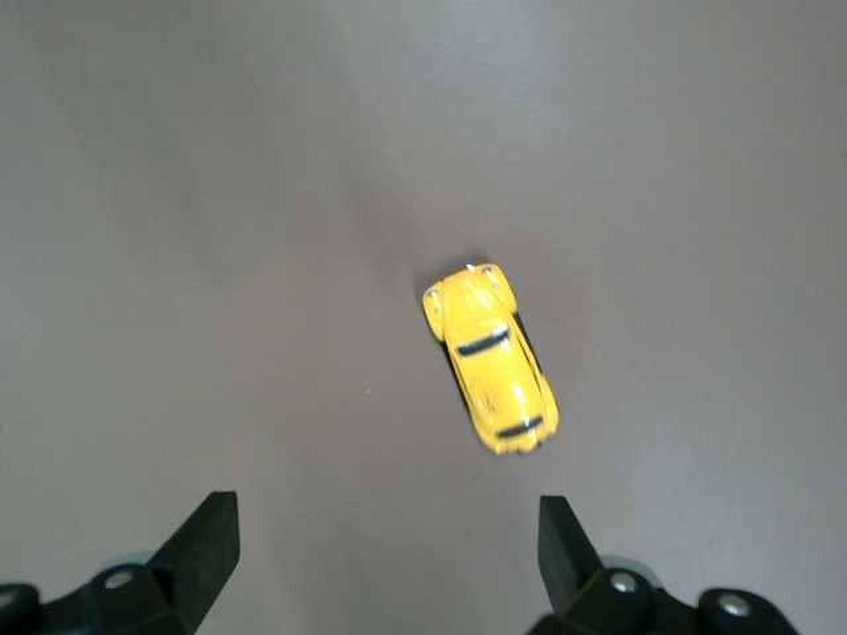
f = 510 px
The yellow beetle car located at (469, 307), left or right of the fingertips, and how much (mm)? Roughly is fine.
Answer:
right by 33 millimeters
Quick one: depth of the yellow beetle car located at (469, 307) (mm)? Roughly is fine.
Answer:
258 millimeters
Would you say the end effector should go up or down, in its camera view, to point directly at the yellow beetle car located at (469, 307)?
Answer:
up
